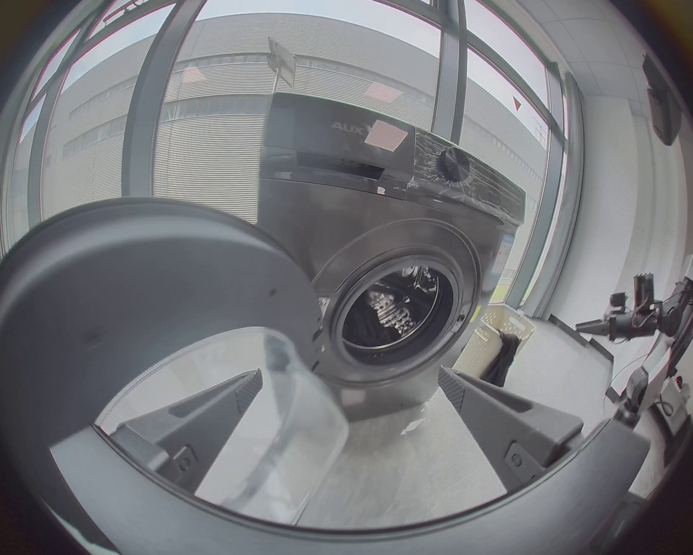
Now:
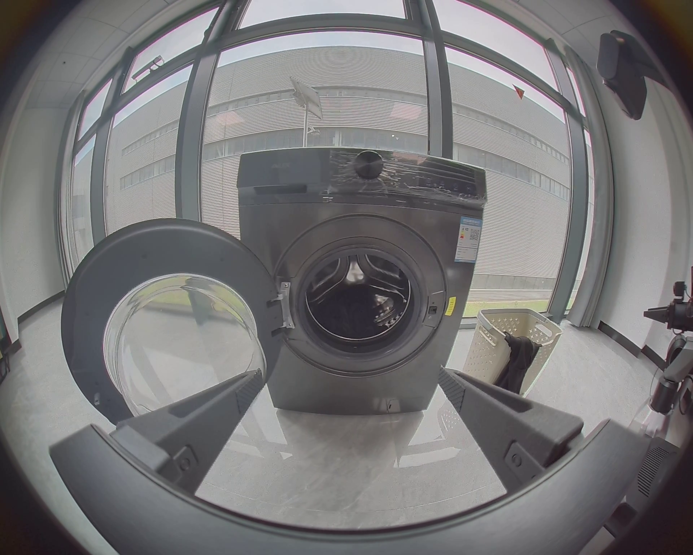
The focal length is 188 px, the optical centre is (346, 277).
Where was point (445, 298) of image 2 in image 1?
[473, 307]
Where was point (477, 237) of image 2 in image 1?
[507, 253]
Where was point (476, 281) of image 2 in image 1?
hidden
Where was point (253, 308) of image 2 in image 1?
[301, 348]
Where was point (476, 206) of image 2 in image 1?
[516, 226]
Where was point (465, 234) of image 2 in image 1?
[502, 251]
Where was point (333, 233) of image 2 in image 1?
[398, 239]
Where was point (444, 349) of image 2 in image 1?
[458, 352]
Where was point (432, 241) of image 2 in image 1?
[480, 256]
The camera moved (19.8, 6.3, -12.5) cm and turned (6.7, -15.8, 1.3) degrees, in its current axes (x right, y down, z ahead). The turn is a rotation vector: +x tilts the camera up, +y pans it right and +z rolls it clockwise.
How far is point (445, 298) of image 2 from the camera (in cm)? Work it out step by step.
Same point in image 1: (473, 307)
Lens distortion: too large to triangulate
Depth ≈ 45.2 cm
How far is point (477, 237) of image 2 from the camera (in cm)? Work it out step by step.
Same point in image 1: (507, 253)
Lens distortion: too large to triangulate
Depth ≈ 39.9 cm
